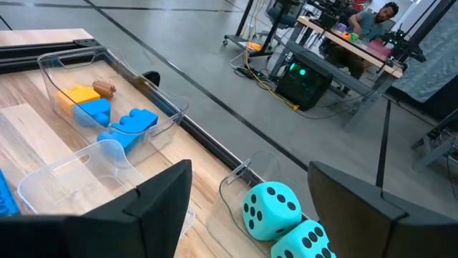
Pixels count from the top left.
How would the gripper need to translate, in its own coordinates, for its tips to touch the dice @ (x=273, y=212)? [mm] A rough figure will do. Right 63 mm, down 209 mm, forward 218 mm.
